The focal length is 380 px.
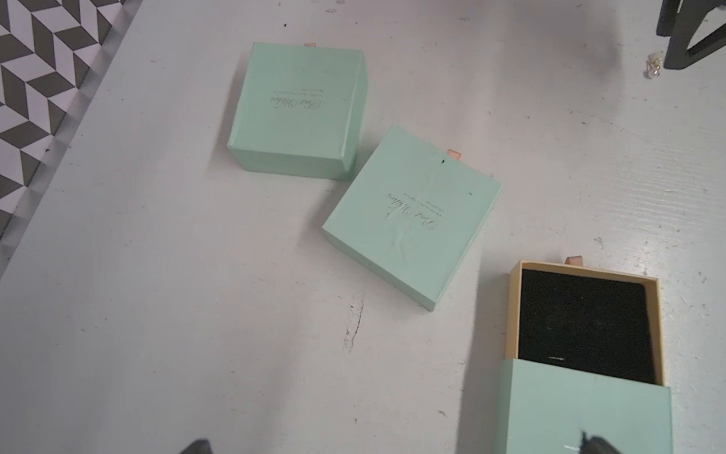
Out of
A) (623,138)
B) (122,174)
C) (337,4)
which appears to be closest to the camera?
(623,138)

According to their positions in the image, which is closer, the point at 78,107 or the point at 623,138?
the point at 623,138

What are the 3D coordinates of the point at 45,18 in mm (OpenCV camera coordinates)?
(-273, -168, 322)

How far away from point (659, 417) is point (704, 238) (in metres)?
0.13

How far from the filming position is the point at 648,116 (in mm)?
296

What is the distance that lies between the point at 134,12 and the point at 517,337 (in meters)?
0.44

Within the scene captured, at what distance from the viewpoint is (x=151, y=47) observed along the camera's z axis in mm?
357

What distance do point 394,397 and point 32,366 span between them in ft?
0.87

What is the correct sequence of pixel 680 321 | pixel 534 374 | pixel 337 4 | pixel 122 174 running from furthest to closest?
pixel 337 4 → pixel 122 174 → pixel 680 321 → pixel 534 374

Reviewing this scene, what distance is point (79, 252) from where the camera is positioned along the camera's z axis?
30.4cm

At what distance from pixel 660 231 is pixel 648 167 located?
0.05 m

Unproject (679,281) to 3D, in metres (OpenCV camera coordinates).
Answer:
(0.220, 0.035, 0.262)

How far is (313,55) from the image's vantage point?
0.29 m

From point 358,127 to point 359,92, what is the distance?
0.99 inches

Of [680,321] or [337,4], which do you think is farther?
[337,4]

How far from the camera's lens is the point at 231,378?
0.27 m

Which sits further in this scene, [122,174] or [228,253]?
[122,174]

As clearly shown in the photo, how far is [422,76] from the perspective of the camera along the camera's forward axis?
0.32 meters

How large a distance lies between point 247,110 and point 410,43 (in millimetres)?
153

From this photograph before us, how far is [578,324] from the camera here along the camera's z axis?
9.50 inches

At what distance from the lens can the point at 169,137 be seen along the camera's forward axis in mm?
326

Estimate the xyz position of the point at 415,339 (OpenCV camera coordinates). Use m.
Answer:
(0.037, 0.072, 0.263)

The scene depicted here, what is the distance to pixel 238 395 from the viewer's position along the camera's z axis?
261 mm
